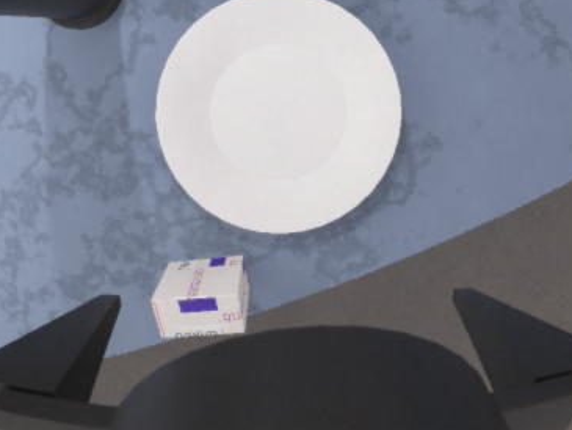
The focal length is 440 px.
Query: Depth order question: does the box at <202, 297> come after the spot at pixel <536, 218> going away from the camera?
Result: No
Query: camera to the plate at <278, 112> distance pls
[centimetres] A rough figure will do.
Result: 41 cm
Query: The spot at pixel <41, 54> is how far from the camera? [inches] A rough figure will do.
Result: 15 in
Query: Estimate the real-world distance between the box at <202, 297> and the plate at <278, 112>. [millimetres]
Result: 186 mm
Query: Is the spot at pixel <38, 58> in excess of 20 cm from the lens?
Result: Yes
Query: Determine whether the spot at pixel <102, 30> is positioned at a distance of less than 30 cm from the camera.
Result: No
